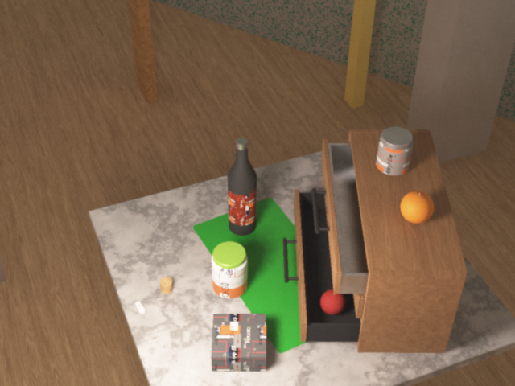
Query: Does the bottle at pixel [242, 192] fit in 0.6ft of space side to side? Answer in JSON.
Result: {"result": true}
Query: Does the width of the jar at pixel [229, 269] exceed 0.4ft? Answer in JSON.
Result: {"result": false}
